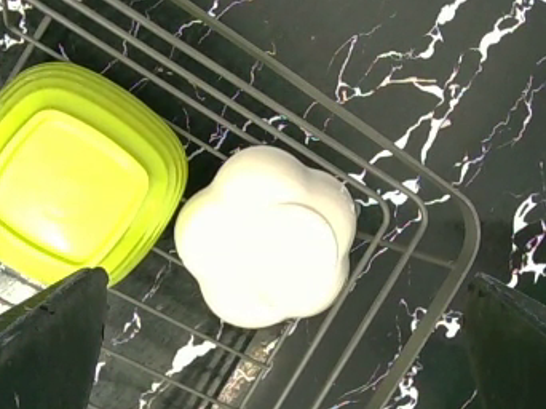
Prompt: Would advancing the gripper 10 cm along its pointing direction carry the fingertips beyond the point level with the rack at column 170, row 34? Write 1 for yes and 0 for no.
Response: 0

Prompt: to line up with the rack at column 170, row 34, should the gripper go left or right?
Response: left

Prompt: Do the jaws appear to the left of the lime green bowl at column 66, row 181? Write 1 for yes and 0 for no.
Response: 0

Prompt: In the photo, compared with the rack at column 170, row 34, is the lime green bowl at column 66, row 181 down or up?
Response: down

